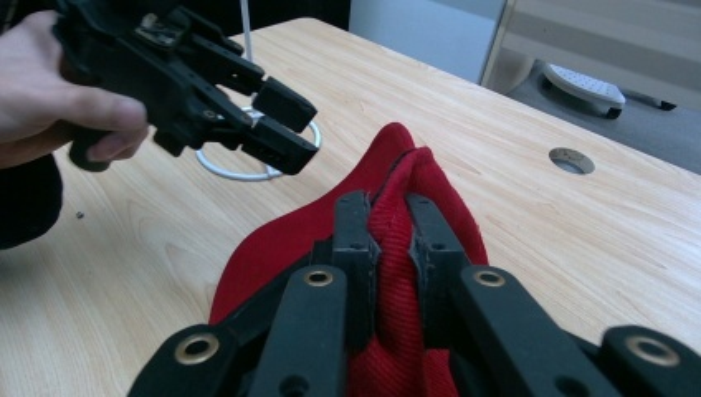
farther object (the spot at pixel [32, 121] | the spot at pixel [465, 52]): spot at pixel [465, 52]
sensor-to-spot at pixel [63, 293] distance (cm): 25.9
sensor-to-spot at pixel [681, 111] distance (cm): 170.1
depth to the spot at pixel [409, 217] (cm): 9.6
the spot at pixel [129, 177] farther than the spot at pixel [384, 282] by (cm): 26.9
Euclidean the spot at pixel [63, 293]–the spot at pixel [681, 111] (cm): 234.7
